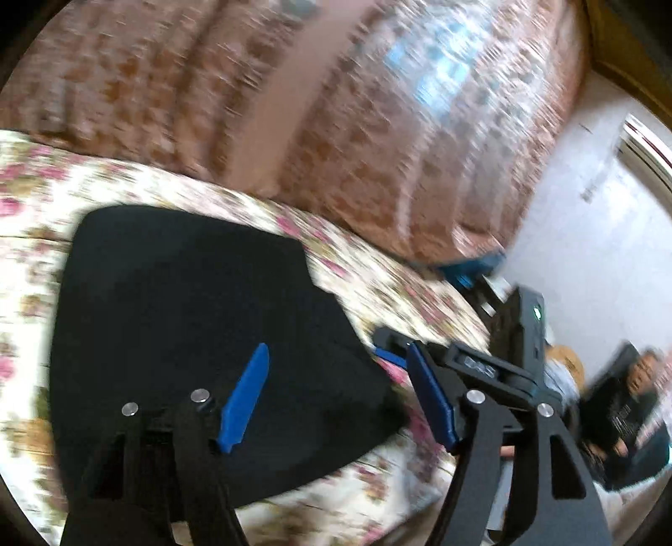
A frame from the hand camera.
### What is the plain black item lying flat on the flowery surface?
A piece of black fabric

### Give the depth of the floral bedspread at 378,286 relative to the camera. Measure in mm.
577mm

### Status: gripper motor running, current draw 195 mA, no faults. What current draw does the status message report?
195 mA

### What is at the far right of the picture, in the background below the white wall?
A person in dark clothing

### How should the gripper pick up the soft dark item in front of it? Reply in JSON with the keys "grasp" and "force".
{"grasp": "pinch a loose edge between the fingers", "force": "gentle"}

### how far away is the surface at 540,284 from the camera in this shot
Measure in mm.
1101mm

### How far do you reckon the surface at 218,179 is from the floral bedspread at 378,286? Measure in mm.
435mm

### In this picture, how far from the camera is the surface at 390,477? Measure in mm.
198mm

